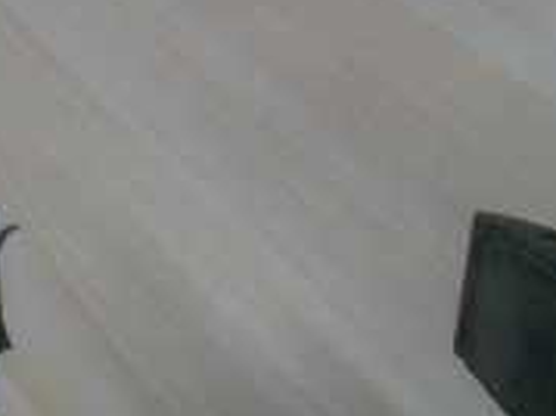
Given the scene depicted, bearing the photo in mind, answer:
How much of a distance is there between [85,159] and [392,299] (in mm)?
78

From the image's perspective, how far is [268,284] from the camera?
0.147 m

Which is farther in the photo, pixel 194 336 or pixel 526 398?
pixel 194 336

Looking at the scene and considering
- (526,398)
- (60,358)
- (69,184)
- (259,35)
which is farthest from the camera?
(259,35)

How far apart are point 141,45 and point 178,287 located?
72 millimetres

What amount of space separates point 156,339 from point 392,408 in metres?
0.048

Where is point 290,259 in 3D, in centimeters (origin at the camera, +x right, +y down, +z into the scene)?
(0.2, 1.1, 15.0)

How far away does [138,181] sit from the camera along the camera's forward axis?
0.158 meters

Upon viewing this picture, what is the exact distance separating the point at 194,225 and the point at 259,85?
1.71 inches

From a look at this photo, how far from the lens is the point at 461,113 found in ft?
0.565

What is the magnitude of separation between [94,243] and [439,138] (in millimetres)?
85

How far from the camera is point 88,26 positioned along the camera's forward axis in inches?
7.18

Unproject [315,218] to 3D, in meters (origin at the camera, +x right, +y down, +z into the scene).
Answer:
(0.008, 0.002, 0.155)

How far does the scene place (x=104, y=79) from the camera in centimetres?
17.3

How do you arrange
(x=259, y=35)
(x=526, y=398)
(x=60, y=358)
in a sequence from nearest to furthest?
(x=526, y=398)
(x=60, y=358)
(x=259, y=35)

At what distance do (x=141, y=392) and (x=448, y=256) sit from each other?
71 millimetres

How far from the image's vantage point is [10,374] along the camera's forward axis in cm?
13.3

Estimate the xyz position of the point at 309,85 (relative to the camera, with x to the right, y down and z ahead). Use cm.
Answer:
(0.7, -3.1, 17.5)

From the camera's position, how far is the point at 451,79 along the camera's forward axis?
0.177 m

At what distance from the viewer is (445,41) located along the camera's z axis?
0.183 meters

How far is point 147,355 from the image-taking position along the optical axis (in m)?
0.137

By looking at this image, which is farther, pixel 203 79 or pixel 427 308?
pixel 203 79

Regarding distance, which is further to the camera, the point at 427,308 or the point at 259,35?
the point at 259,35
